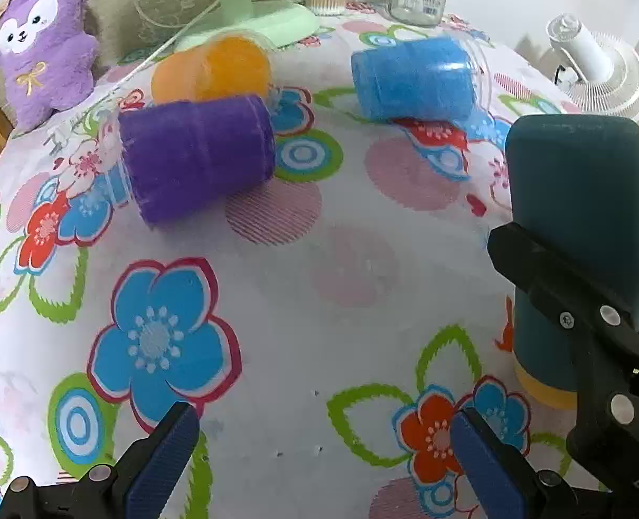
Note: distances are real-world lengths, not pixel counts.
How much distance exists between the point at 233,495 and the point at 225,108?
18.1 cm

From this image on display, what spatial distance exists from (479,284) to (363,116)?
0.485 feet

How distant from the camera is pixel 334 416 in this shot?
0.128 m

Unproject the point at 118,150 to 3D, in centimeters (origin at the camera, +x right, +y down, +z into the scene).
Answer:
(-8.8, -5.3, 11.9)

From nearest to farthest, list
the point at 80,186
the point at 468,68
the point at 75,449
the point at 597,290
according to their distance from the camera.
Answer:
the point at 597,290 → the point at 75,449 → the point at 468,68 → the point at 80,186

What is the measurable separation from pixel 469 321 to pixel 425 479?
80 mm

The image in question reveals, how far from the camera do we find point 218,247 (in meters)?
0.170

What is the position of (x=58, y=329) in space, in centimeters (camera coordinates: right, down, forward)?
(-15.8, 3.4, 14.6)

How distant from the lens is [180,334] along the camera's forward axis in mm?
146

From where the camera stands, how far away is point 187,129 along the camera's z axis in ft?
0.434

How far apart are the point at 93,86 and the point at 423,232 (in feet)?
1.359

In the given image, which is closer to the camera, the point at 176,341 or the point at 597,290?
the point at 597,290

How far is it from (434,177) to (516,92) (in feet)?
0.697

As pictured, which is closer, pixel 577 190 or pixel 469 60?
pixel 577 190

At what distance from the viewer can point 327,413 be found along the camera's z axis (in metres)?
0.128

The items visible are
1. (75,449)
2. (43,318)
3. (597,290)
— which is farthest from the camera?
(43,318)

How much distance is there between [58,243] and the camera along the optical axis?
0.582 ft

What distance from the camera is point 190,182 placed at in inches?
5.58

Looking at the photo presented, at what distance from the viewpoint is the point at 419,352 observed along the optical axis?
0.142 m

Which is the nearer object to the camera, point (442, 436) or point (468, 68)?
point (442, 436)

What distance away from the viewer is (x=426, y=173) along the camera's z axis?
0.649 feet

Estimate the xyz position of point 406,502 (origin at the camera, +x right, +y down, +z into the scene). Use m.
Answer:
(0.038, 0.103, 0.108)

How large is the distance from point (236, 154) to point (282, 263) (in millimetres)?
60
